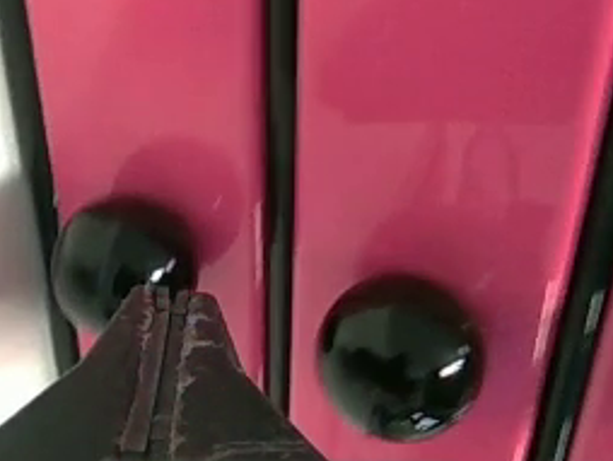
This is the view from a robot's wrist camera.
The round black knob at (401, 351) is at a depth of 17cm.
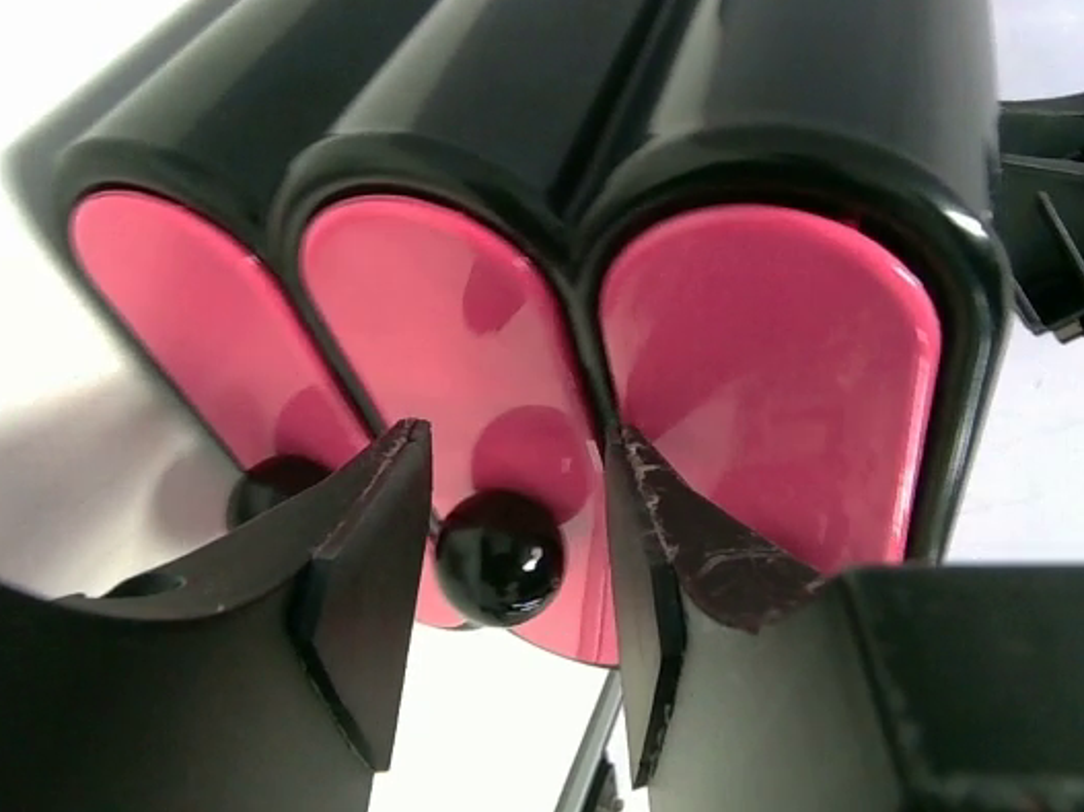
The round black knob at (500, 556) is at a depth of 17cm.
